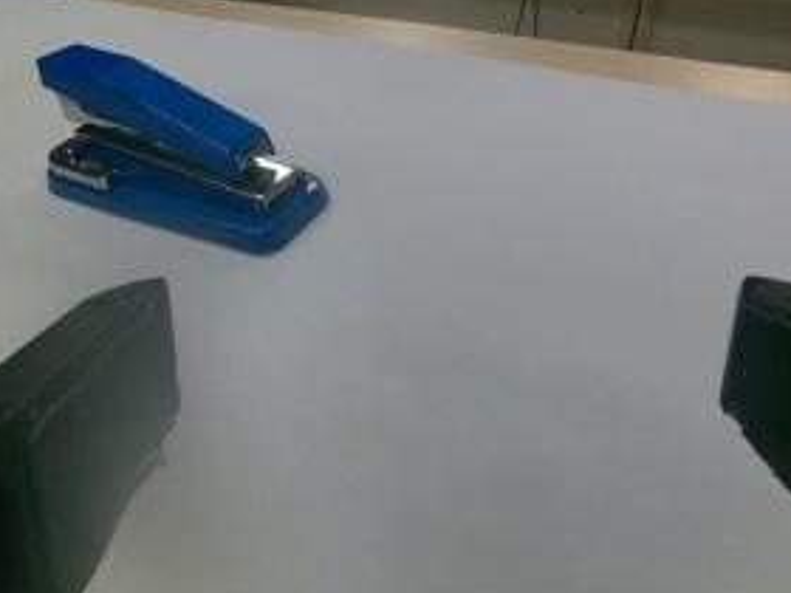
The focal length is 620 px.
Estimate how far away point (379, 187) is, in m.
0.280
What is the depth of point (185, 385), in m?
0.196
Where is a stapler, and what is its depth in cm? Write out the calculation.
Location: (165, 159)
Endpoints: (153, 222), (194, 90)
Apparent span = sqrt((194 - 153)^2 + (222 - 90)^2) = 138 px
Actual span ≈ 5.8 cm
Depth = focal length * actual span / apparent span = 620 * 5.8 / 138 = 26.1 cm
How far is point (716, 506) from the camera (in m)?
0.158
